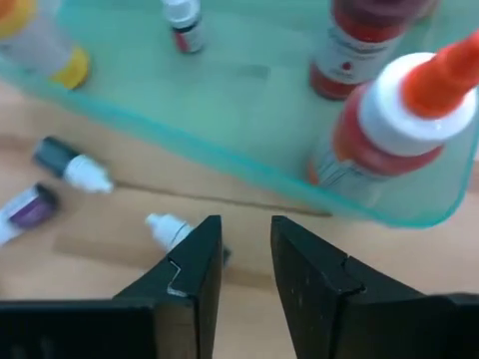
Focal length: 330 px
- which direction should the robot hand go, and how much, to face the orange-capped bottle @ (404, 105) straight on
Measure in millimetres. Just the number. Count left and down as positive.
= -42, -43
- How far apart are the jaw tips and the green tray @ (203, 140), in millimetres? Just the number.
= 97
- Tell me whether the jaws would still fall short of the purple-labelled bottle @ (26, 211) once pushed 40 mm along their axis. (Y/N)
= Y
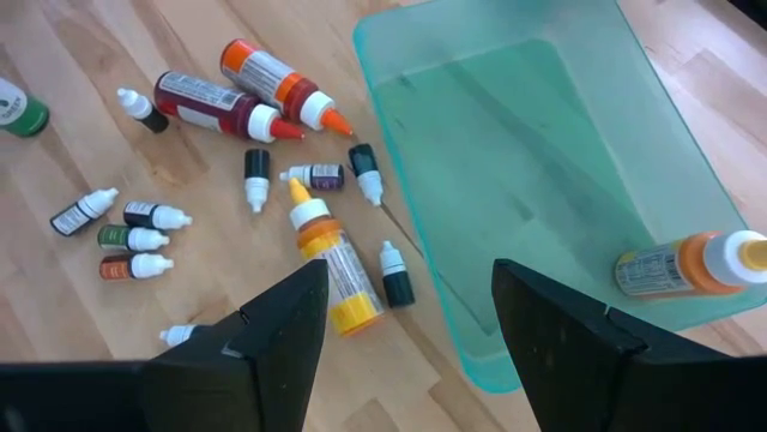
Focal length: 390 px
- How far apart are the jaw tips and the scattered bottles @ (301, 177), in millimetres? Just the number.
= 204
